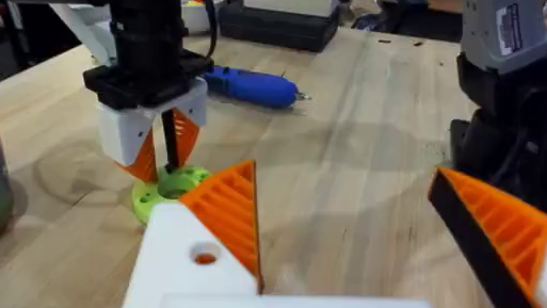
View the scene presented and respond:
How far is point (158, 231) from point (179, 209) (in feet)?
0.048

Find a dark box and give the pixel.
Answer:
(278,21)

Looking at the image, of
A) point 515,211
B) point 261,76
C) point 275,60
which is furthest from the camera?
point 275,60

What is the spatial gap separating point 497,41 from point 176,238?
0.368 metres

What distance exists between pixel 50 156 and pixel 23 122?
0.106 m

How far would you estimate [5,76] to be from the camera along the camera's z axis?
8.787 feet

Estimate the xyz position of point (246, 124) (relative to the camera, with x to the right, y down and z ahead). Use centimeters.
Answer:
(-3.8, -4.2, 55.2)

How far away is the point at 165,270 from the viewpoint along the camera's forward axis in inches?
4.86

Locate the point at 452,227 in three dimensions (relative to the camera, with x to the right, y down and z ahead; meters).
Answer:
(0.084, 0.035, 0.187)

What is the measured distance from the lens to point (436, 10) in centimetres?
164.1

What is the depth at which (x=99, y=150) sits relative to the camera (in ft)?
1.569

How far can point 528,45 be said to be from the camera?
1.240ft

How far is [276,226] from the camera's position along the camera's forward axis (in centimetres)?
39.0

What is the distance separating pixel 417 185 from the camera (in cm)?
45.9

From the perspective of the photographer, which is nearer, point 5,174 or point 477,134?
point 5,174

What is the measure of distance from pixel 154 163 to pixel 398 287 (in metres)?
0.257

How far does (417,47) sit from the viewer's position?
85.3 centimetres

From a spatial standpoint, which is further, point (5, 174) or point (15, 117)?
point (15, 117)
